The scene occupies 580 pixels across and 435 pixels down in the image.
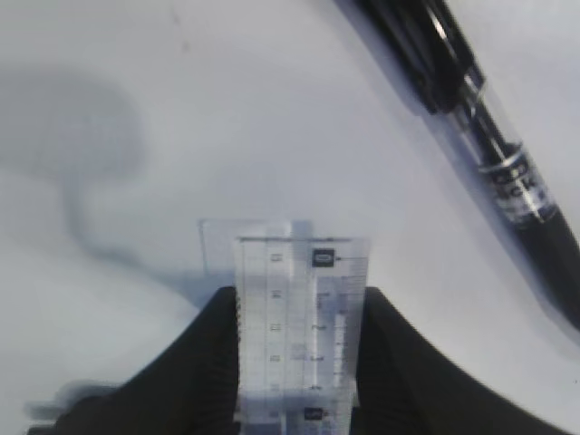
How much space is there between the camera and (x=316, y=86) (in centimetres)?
10.8

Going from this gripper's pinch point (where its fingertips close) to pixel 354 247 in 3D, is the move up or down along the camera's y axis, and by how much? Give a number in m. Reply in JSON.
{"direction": "up", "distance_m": 0.019}

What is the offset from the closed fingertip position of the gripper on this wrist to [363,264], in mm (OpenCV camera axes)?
(18, -15, 3)

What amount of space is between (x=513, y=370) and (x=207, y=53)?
0.414 ft

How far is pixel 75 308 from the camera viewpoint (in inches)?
4.97

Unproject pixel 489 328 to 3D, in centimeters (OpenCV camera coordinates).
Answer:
(5.8, 3.7, 13.1)

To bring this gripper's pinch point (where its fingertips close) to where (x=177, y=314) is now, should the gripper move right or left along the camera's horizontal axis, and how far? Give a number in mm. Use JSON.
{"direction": "left", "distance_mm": 35}

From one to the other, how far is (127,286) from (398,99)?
0.088m

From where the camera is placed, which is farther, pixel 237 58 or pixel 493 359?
pixel 493 359

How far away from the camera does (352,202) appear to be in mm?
118

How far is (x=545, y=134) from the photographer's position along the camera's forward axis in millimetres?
113

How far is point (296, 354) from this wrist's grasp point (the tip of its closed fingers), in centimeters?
1.5

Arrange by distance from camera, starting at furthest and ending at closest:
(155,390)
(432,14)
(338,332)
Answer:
(338,332), (432,14), (155,390)

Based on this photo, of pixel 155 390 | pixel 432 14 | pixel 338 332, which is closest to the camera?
pixel 155 390

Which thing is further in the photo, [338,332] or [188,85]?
[338,332]

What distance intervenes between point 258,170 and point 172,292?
0.141ft

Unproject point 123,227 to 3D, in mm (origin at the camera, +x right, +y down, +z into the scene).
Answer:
(-44, 7, 119)

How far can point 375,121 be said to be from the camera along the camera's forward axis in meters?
0.111

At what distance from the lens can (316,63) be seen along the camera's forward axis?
106mm

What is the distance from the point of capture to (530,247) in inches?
4.58

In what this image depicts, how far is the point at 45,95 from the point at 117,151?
0.020 meters

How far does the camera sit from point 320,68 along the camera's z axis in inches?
4.19

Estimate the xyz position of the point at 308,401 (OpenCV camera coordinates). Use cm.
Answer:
(0.5, 5.9, 13.3)

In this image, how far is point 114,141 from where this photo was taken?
11.1 centimetres

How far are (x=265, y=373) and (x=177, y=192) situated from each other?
0.059m

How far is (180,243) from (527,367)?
11.0 centimetres

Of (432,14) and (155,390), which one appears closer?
(155,390)
